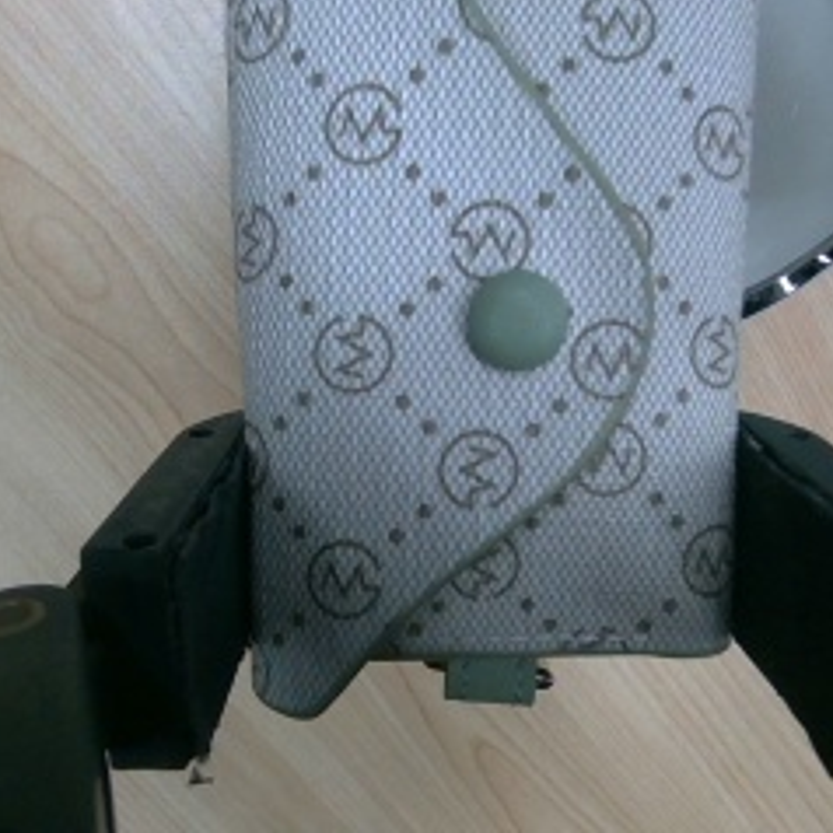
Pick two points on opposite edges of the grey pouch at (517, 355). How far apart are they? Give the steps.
Real size: about 5.3 cm
Endpoints: (246, 355), (736, 355)
Size in the image = 736 - 246 = 490 px
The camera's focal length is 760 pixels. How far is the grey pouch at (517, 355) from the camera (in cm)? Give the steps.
Distance = focal length * real size / size in the image = 760 * 5.3 / 490 = 8.2 cm
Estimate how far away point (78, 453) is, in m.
0.20
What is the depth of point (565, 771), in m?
0.24
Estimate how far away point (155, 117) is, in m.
0.19
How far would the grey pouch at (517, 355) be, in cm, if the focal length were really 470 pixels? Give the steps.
Distance = focal length * real size / size in the image = 470 * 5.3 / 490 = 5.1 cm
